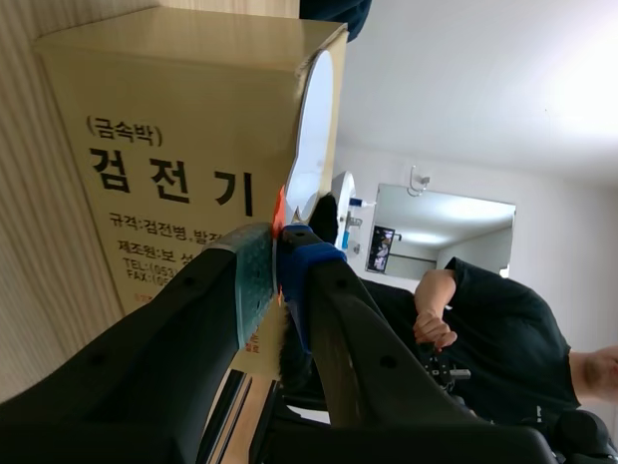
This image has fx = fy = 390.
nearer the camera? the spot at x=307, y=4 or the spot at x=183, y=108 The spot at x=183, y=108
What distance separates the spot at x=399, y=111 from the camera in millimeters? 2022 millimeters
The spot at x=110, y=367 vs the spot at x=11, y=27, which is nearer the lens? The spot at x=110, y=367
